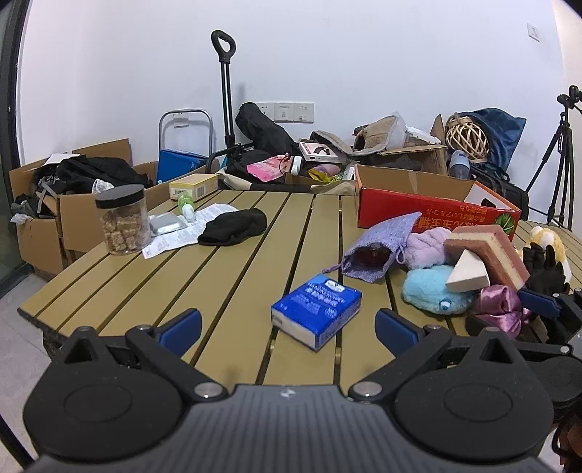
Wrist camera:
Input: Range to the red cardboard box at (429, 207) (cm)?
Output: 41.9 centimetres
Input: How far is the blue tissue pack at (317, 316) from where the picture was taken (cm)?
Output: 23.0 centimetres
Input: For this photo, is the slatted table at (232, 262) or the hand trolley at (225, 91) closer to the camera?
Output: the slatted table
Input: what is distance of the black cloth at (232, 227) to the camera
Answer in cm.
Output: 41.7 centimetres
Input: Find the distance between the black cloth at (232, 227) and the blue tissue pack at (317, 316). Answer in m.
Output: 0.236 metres
